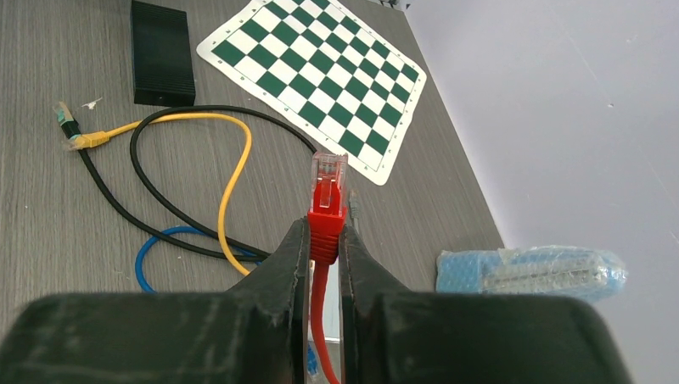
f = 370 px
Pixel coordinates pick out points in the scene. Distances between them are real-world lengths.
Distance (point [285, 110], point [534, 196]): 43.2 centimetres
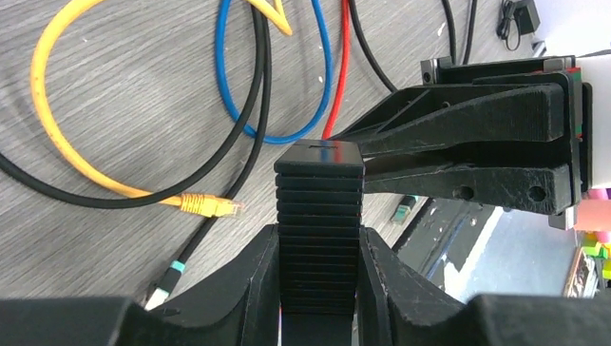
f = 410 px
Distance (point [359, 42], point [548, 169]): 26.8 centimetres
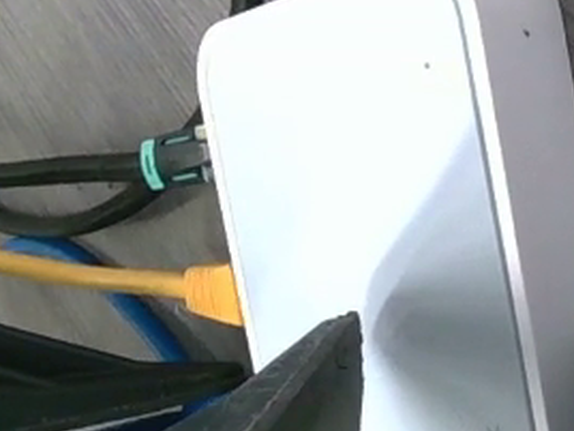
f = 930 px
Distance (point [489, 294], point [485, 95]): 2.9 centimetres
